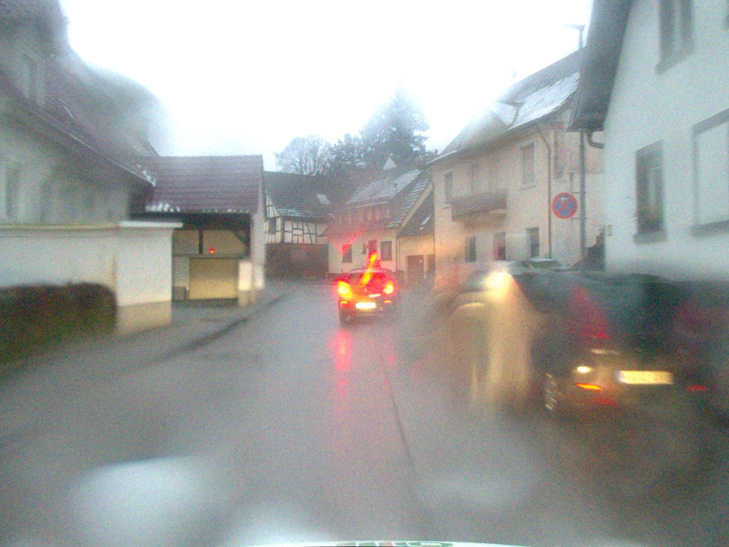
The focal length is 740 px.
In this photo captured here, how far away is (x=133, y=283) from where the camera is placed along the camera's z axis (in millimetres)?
15942

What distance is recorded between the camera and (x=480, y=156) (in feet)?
117

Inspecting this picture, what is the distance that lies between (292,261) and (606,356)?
5546 cm

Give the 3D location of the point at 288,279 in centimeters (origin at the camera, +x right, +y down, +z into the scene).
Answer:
(-639, 49, 6153)

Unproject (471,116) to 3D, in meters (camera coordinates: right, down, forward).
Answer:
(5.28, -7.34, 36.21)

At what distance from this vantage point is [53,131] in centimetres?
1858

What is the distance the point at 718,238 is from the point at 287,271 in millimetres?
51866

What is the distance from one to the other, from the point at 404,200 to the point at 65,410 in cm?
4783

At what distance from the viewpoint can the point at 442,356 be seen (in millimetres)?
12665

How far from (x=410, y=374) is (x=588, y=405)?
141 inches

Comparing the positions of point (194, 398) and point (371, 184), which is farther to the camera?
point (371, 184)

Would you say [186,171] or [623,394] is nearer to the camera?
[623,394]

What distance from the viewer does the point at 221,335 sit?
1721 centimetres

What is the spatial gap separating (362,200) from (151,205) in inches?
1267

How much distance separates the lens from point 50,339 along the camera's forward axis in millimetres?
11713

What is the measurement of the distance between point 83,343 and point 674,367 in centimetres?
1012

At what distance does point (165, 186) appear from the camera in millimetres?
28985

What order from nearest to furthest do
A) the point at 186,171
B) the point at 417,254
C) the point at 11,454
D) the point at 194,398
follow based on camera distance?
the point at 11,454, the point at 194,398, the point at 186,171, the point at 417,254

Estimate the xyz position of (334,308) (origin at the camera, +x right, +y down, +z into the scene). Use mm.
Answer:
(-818, 907, 19770)

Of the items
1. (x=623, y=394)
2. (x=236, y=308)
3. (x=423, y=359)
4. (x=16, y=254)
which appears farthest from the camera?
(x=236, y=308)

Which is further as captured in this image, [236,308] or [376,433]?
[236,308]

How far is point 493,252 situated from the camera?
1361 inches

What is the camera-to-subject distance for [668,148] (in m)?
12.6
